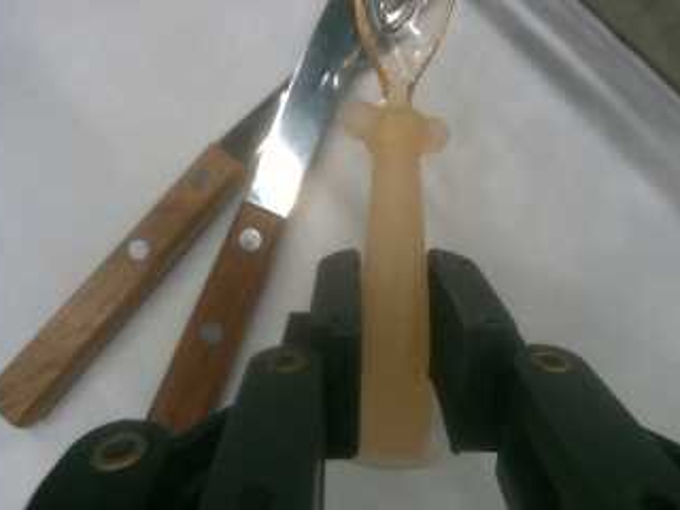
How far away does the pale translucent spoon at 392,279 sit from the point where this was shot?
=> 8.1cm
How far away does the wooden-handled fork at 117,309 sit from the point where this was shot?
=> 13.2cm
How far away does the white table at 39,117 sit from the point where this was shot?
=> 16.0cm
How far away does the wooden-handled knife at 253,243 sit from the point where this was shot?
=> 12.8cm
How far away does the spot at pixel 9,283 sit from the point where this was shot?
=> 15.0cm
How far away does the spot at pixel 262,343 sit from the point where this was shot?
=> 13.5cm
